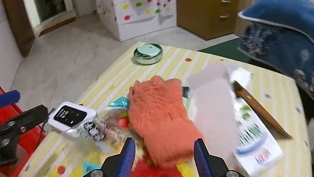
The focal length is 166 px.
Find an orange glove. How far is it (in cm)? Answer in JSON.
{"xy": [162, 118], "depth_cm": 21.0}
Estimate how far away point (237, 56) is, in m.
1.184
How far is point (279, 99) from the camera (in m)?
0.282
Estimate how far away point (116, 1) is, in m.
1.141
